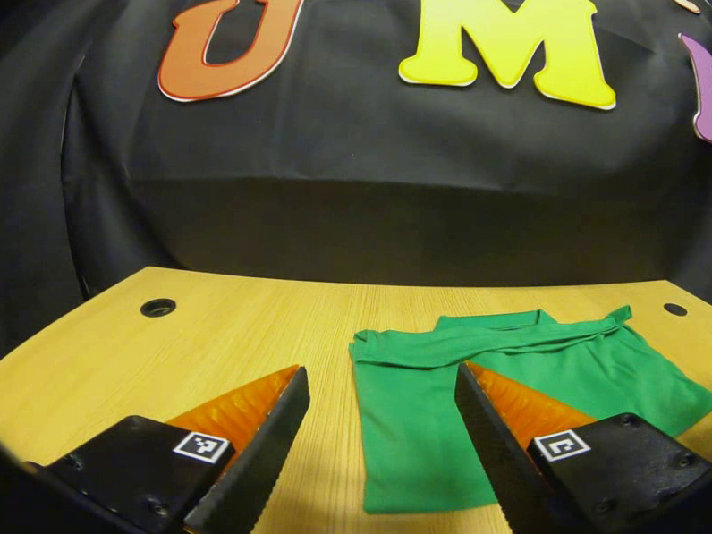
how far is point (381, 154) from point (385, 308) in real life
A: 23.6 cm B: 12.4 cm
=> A
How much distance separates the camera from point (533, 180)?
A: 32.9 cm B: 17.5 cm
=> A
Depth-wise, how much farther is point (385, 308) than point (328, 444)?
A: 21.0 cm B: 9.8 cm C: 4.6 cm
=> A
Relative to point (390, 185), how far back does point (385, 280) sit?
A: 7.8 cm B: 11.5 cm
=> A
